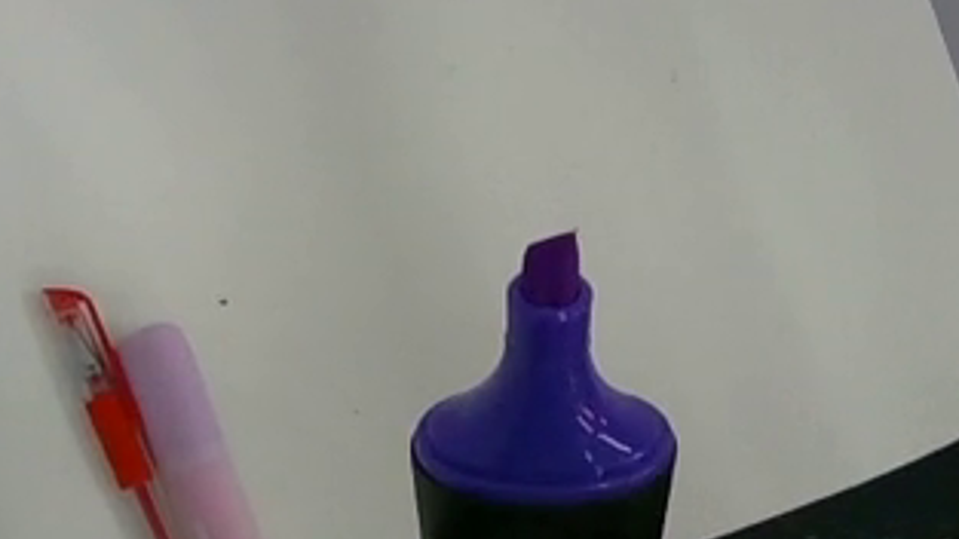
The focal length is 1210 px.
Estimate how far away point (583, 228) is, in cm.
52.6
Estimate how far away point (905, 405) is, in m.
0.654
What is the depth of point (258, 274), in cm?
41.6
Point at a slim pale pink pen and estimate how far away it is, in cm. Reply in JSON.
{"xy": [209, 516], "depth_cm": 37.2}
